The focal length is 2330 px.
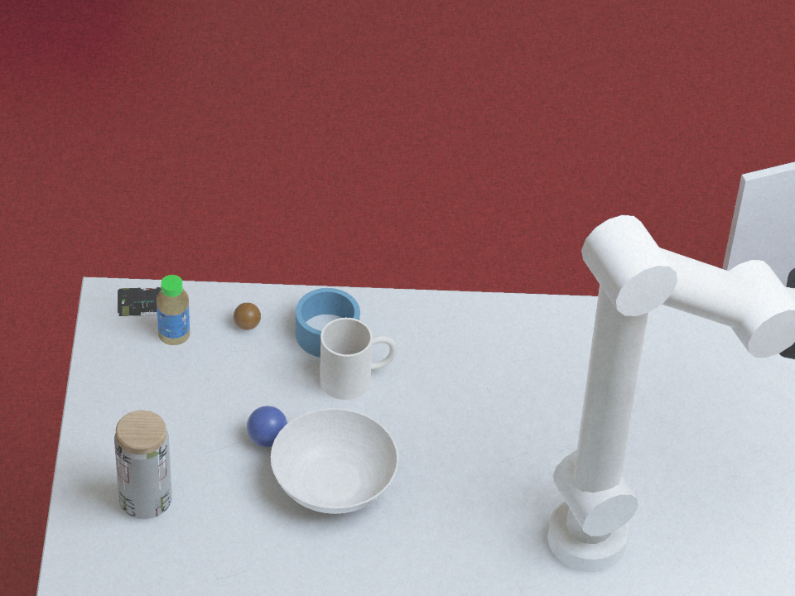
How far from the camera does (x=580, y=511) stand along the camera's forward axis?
299.5 centimetres

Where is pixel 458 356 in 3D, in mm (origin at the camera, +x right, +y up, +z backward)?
(87, -83, -3324)

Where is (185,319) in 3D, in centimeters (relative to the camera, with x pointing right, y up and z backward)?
(-29.9, -3.0, -329.1)

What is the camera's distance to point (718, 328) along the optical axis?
3381 millimetres

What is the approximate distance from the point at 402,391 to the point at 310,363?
139mm

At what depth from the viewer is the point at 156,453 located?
301.2 centimetres

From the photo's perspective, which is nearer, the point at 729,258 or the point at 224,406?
the point at 224,406

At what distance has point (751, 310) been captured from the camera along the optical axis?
275.9 cm

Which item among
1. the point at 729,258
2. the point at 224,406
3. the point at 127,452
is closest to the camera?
the point at 127,452

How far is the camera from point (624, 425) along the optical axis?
2.895 m

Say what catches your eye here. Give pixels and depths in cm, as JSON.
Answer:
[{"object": "mug", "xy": [349, 358], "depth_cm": 319.6}]

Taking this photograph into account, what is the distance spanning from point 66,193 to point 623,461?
1.892 meters

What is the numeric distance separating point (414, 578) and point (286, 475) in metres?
0.229

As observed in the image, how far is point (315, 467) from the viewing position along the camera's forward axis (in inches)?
124.92

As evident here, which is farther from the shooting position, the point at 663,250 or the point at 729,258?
the point at 729,258

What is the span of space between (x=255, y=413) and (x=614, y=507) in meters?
0.517

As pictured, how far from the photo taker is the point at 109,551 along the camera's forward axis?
3069mm

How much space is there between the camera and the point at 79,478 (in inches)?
123.97
